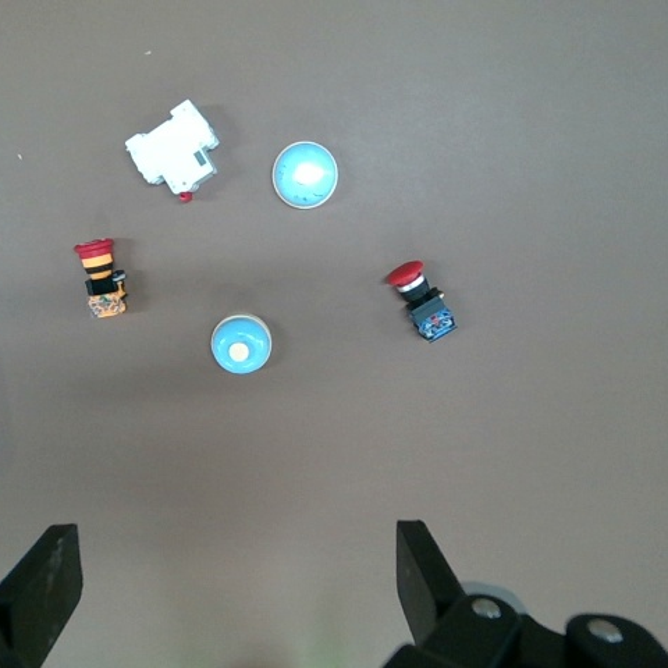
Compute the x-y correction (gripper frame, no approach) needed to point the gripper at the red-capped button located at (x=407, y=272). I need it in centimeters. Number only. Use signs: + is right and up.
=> [+14.7, +8.0]
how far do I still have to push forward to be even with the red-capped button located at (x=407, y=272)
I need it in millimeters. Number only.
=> 379
